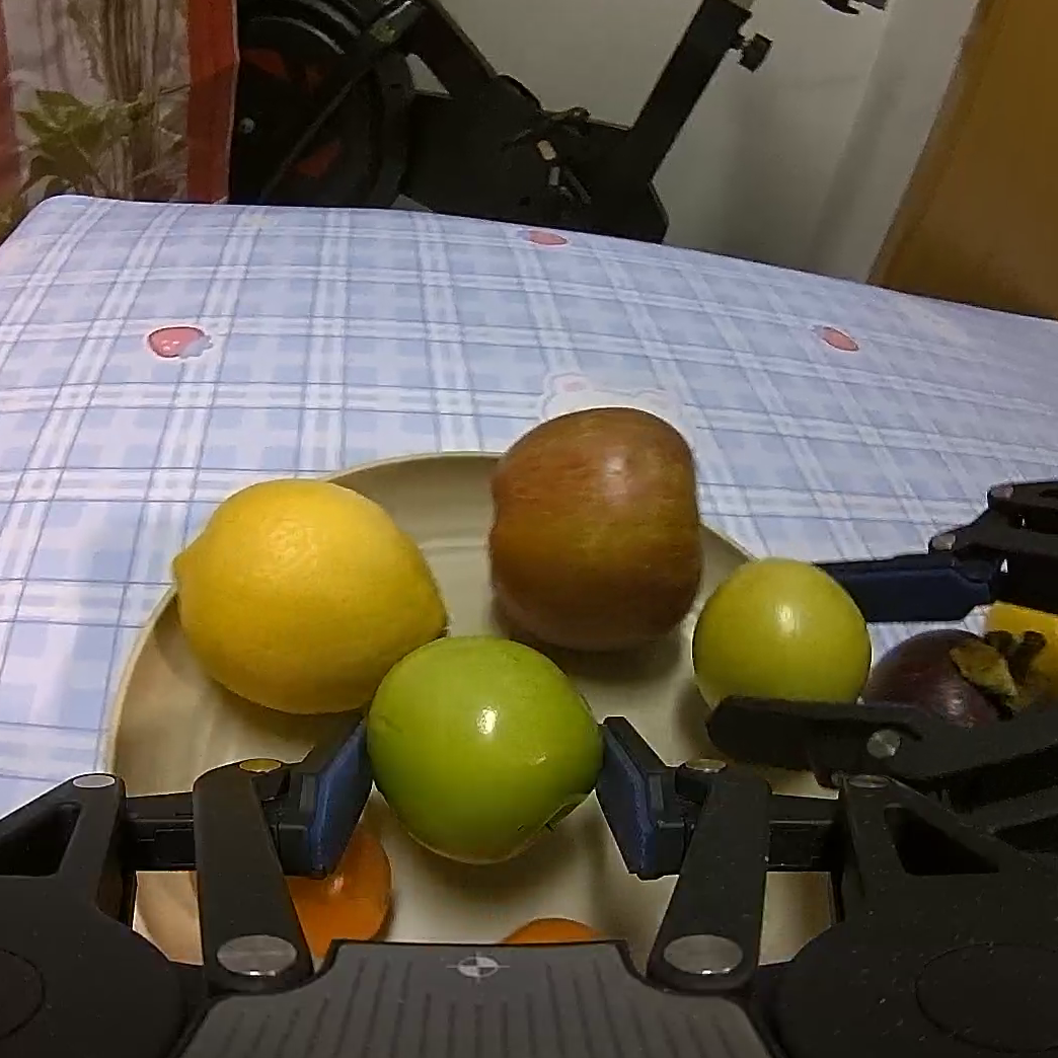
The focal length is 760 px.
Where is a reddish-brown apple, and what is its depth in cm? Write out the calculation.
Position in the image: (597, 523)
Opposite edges: (587, 410), (600, 650)
Size in pixels = √((600 - 587)² + (650 - 410)²) = 240 px
Physical size ≈ 6.1 cm
Depth = focal length · physical size / size in pixels = 760 · 6.1 / 240 = 19.3 cm
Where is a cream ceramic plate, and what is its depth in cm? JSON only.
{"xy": [175, 725], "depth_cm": 17.2}
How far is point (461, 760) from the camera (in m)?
0.13
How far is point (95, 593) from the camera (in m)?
0.21
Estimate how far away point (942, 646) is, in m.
0.18
